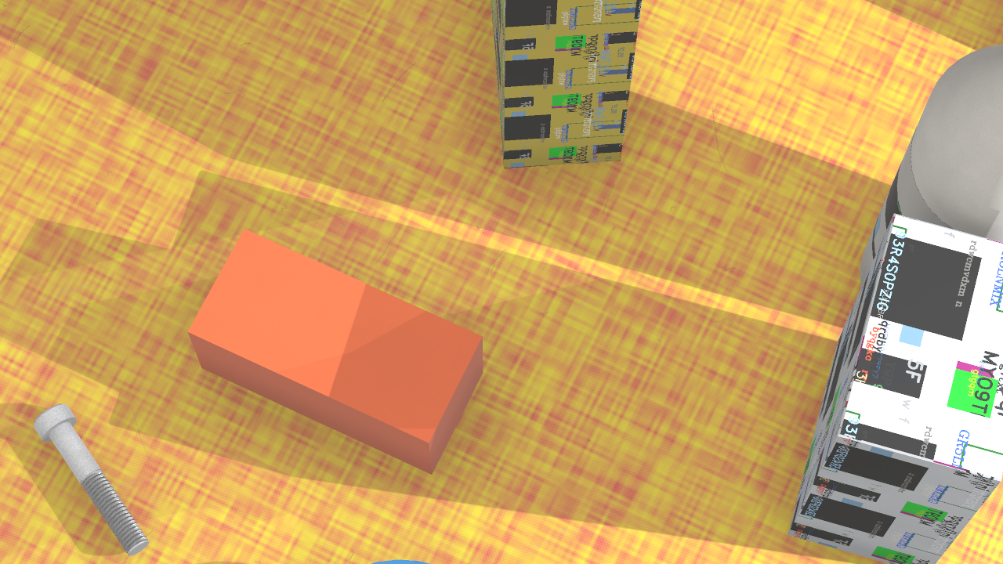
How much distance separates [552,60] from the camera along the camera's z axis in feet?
3.478

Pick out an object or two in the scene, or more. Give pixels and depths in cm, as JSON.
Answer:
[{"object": "box", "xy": [910, 401], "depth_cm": 95.8}, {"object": "block", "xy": [338, 350], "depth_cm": 108.6}]

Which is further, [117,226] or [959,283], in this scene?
[117,226]

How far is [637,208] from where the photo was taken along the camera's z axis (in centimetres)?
117.0

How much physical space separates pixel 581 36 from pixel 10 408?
1.087 ft

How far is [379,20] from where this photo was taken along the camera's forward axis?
1.203 meters

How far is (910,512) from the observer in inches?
40.31

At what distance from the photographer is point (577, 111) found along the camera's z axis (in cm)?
111.6

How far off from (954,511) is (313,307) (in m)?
0.304

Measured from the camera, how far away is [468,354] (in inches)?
42.75

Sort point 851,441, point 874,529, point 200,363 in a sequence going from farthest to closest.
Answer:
point 200,363 → point 874,529 → point 851,441

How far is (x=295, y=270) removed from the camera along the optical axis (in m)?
1.099

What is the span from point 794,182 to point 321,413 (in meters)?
0.261

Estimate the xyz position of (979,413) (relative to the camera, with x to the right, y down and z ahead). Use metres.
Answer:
(0.192, 0.053, 0.956)

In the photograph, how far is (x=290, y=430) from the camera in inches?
44.55

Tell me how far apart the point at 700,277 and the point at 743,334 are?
0.116 ft

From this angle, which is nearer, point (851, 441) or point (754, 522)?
point (851, 441)

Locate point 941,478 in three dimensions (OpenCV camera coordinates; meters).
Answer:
(0.179, 0.080, 0.966)
